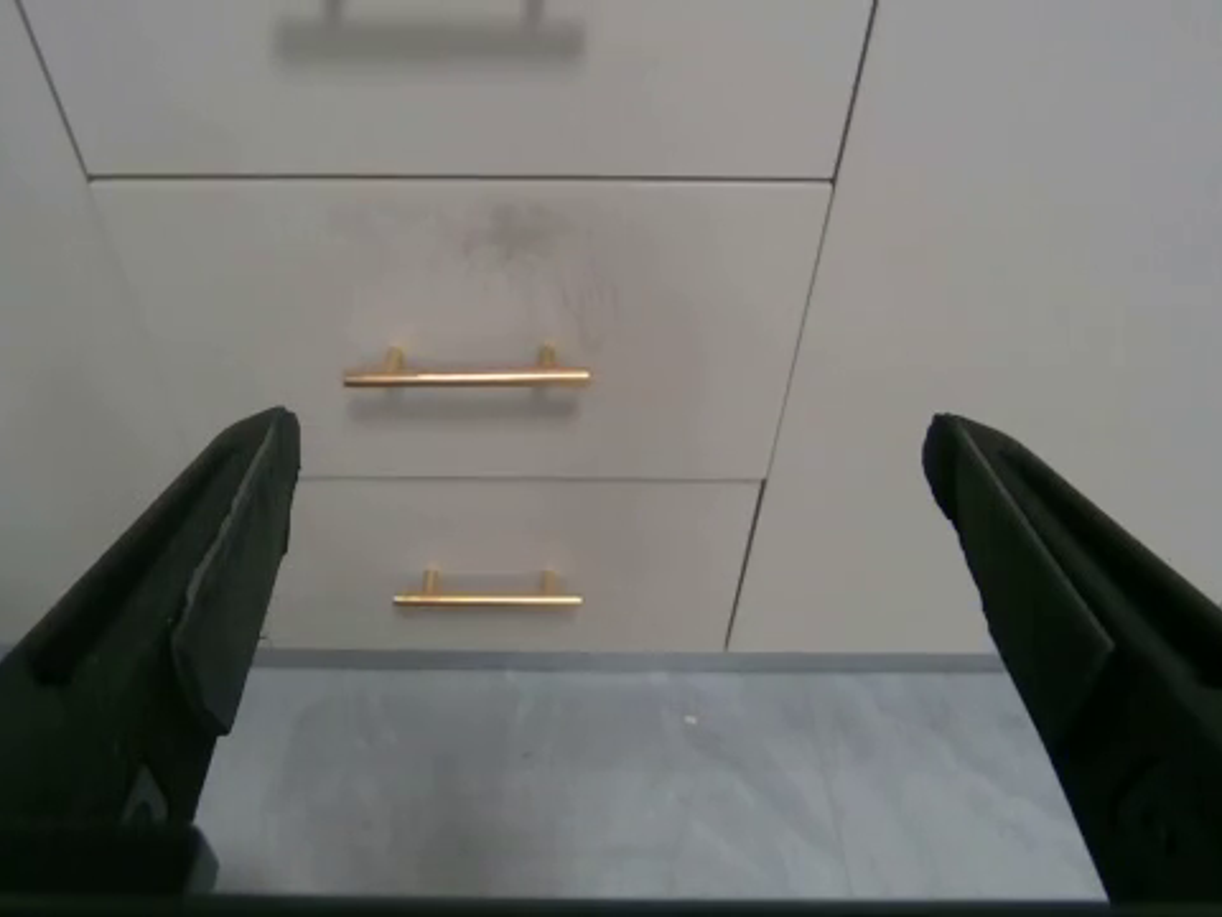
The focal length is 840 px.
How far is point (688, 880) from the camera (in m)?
0.705
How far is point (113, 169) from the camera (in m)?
0.430
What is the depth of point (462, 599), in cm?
70.3
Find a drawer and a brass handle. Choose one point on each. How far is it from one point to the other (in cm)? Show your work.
Drawer: at (245, 87), depth ≈ 39.9 cm
Brass handle: at (393, 378), depth ≈ 49.2 cm
Difference in the image plane ≈ 14.2 cm
Depth difference = 49.2 − 39.9 = 9.3 cm
Distance = √(difference in the image plane² + depth difference²) = √(14.2² + 9.3²) = 17.0 cm
